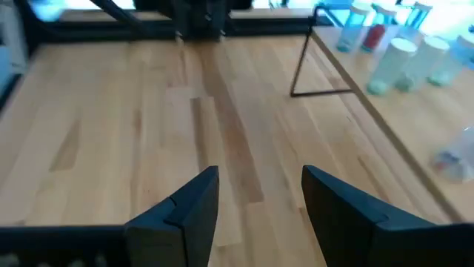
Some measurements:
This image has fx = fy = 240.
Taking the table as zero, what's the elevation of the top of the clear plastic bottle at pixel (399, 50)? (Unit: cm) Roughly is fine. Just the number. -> 21
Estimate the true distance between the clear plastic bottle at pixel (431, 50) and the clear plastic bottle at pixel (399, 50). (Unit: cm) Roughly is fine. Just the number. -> 4
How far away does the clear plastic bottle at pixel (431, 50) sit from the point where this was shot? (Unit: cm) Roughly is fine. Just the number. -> 26
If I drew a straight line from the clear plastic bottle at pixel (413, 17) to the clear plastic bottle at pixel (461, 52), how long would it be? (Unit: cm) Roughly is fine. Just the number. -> 10
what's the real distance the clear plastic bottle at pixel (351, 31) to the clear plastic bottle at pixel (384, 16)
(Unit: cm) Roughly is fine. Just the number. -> 4
